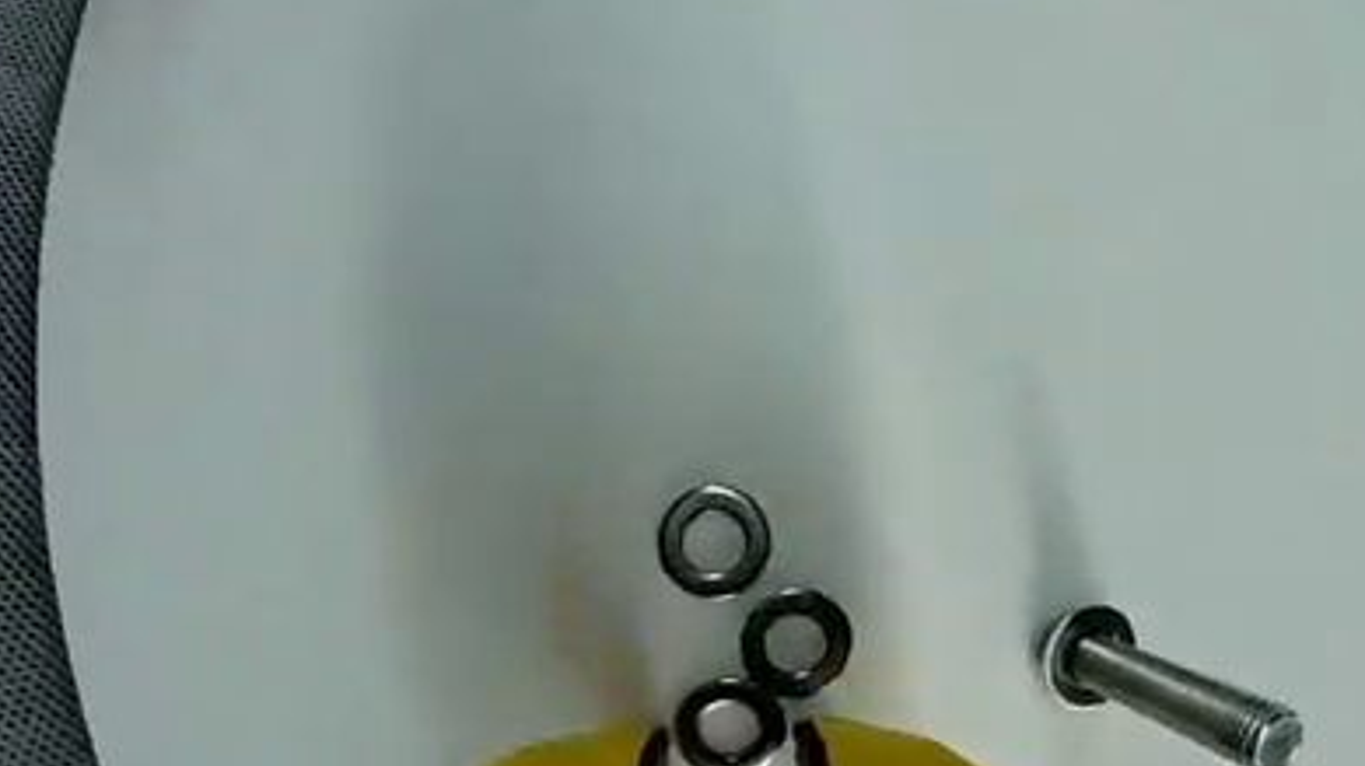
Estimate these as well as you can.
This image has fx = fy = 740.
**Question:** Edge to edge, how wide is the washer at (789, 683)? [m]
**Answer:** 0.019 m.

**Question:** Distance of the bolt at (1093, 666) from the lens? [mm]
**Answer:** 110 mm.

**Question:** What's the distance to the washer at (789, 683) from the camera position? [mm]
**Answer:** 124 mm.

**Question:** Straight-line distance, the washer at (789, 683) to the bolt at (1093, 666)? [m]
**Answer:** 0.055 m.

